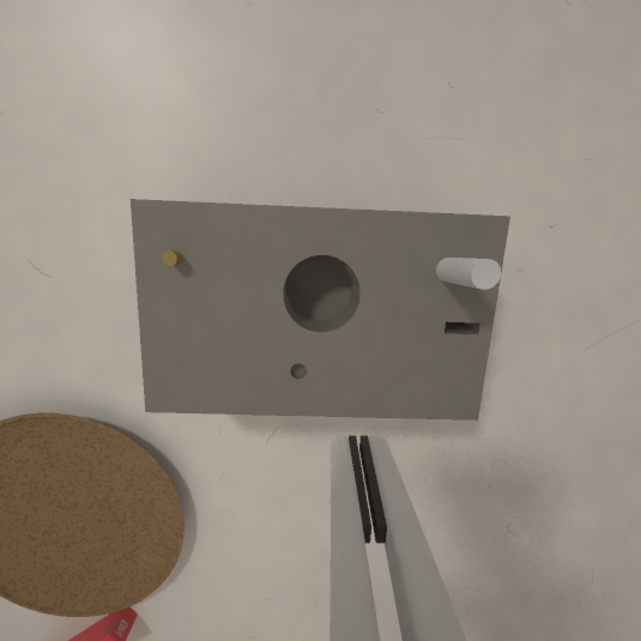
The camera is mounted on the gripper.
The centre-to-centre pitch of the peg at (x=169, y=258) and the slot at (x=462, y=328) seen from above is 124 mm.
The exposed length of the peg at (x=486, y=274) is 31 mm.
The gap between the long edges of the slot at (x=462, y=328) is 5 mm.
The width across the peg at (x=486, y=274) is 10 mm.
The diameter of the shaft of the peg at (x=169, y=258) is 6 mm.
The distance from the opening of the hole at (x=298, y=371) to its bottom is 5 mm.
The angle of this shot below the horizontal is 79 deg.
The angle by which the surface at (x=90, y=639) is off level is 89 deg.
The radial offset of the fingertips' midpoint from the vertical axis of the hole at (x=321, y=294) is 24 mm.
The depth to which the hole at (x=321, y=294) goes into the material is 26 mm.
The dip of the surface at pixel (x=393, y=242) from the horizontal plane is 0 deg.
